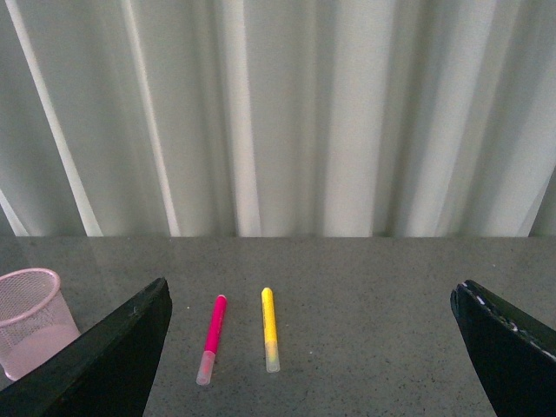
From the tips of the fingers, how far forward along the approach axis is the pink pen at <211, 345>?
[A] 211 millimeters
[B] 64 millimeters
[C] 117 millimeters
A

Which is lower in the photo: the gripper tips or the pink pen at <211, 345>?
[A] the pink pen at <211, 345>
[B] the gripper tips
A

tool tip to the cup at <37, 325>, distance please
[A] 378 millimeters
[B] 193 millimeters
A

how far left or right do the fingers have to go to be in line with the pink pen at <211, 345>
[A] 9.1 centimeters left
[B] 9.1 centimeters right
A

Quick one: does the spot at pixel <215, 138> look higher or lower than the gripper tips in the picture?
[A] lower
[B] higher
B

